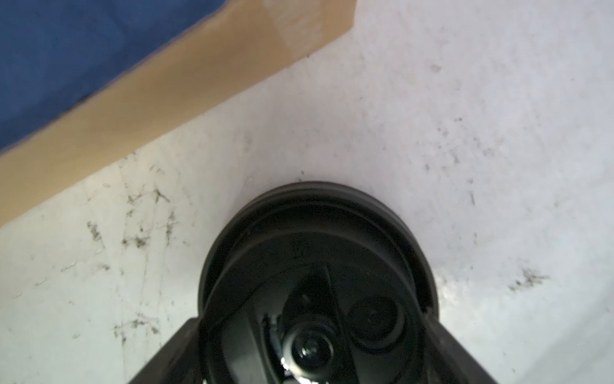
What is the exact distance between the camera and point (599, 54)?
9.1 cm

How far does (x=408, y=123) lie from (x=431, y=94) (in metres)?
0.013

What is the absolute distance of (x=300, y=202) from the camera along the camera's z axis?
0.097 metres

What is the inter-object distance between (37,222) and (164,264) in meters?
0.061

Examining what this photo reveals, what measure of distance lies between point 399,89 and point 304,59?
37mm

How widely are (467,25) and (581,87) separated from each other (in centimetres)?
4.5

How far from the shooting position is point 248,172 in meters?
0.111

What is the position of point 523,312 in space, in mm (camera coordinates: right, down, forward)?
(83, 43, 110)

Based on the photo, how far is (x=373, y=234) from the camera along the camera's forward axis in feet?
0.301

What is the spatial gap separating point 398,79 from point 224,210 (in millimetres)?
83

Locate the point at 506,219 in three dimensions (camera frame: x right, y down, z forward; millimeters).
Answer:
(75, 9, 104)

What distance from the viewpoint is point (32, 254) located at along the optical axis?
128 mm

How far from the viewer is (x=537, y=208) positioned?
0.336 feet

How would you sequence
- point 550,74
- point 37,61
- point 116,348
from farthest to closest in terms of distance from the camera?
point 116,348
point 550,74
point 37,61

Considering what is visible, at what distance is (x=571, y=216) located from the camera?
102 mm

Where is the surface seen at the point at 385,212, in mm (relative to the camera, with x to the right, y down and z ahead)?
(27, 6, 95)

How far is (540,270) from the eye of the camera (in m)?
0.106

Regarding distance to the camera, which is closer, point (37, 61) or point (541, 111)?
point (37, 61)

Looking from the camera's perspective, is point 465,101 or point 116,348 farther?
point 116,348

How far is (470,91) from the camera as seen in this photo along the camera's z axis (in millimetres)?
98

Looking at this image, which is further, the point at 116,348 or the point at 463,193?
the point at 116,348

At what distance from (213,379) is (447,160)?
0.106m

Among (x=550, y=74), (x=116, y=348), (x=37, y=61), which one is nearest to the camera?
(x=37, y=61)
